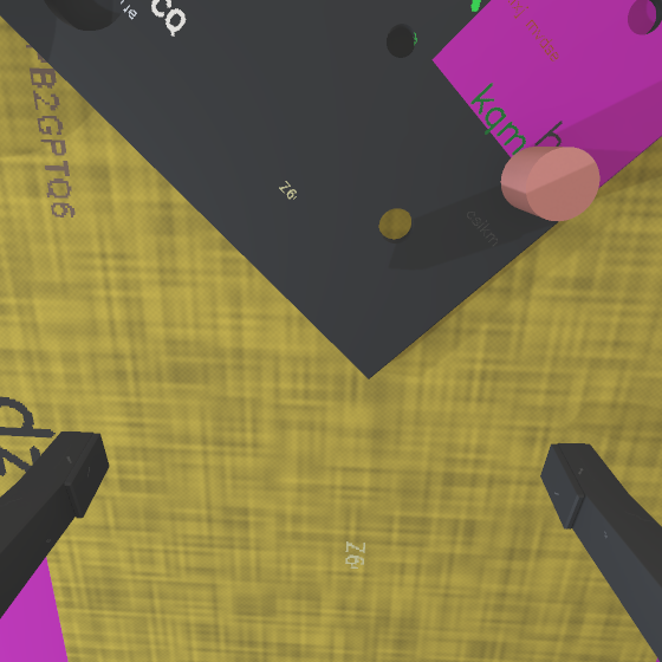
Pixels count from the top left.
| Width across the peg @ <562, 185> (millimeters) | 18mm |
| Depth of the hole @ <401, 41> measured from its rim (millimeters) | 5mm |
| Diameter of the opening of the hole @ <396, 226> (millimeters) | 11mm |
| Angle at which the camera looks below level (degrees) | 70 degrees |
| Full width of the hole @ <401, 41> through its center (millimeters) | 8mm |
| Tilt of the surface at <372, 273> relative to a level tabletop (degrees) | 0 degrees |
